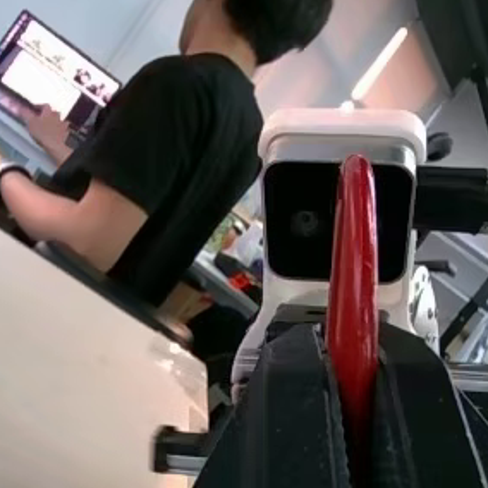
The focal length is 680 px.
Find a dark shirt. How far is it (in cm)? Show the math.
Position in the image: (170, 145)
Edges: (101, 115), (228, 212)
Span in pixels = √((228 − 101)² + (212 − 115)²) = 160 px
True span ≈ 23.7 cm
Depth = focal length × true span / span in pixels = 680 × 23.7 / 160 = 100.7 cm
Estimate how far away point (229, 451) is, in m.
0.067
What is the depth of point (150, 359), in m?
0.606
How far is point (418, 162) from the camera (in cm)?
17.9
